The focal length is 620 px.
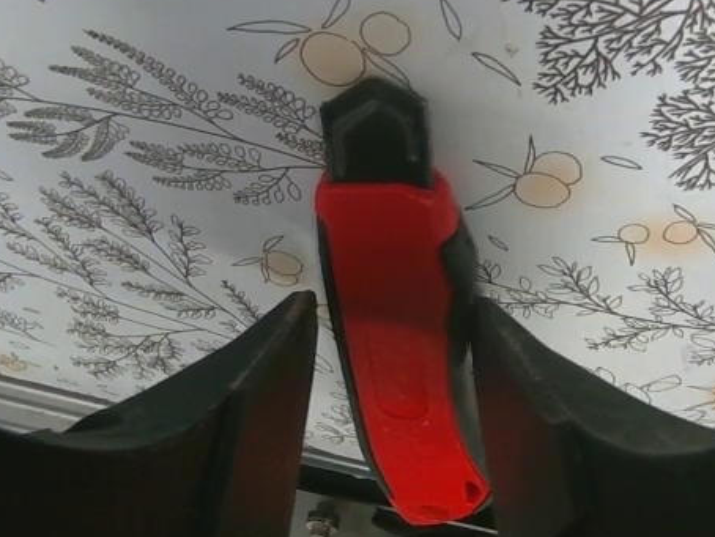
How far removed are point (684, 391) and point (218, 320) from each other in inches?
5.12

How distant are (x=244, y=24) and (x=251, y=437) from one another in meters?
0.071

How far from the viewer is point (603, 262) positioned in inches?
5.18

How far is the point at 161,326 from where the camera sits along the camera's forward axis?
0.188 meters

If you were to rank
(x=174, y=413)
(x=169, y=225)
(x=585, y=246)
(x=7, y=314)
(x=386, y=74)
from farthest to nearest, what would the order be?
(x=7, y=314), (x=169, y=225), (x=585, y=246), (x=386, y=74), (x=174, y=413)

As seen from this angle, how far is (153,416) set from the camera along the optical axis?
79 mm

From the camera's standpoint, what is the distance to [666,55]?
0.093 m

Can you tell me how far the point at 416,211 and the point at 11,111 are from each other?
0.292 feet

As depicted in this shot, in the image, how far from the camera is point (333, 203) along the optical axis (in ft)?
0.380

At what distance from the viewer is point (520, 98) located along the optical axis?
0.105 metres

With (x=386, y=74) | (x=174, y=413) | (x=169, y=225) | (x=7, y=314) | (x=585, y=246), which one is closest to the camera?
(x=174, y=413)

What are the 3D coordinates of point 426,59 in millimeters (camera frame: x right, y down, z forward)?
(12, -36, 103)

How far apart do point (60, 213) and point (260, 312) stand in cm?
5.6

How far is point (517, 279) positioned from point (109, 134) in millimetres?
95

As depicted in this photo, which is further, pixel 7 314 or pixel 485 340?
pixel 7 314

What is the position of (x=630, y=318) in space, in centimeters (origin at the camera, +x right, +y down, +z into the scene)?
(6.5, 1.2, 14.4)

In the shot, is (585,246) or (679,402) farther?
(679,402)

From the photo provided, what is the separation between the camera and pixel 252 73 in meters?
0.112

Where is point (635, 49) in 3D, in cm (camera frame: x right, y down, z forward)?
(4.4, -3.5, 9.4)

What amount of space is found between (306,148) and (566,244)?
0.192ft

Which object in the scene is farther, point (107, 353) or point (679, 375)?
point (107, 353)

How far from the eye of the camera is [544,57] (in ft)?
0.323

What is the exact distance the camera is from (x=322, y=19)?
3.99 inches
